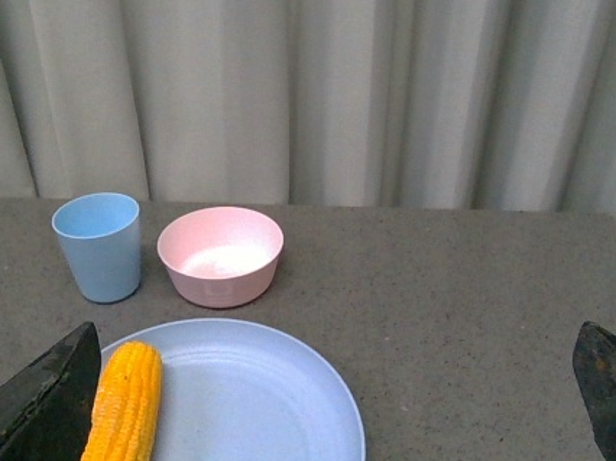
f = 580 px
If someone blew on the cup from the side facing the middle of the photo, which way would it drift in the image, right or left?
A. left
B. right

A.

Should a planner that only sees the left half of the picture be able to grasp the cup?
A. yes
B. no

A.

